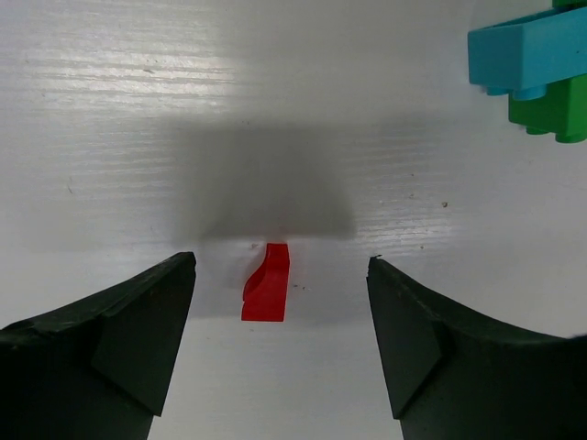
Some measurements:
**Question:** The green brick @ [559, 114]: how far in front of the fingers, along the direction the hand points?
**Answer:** 0.9 in

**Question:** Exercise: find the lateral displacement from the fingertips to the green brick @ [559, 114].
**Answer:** 3.8 in right

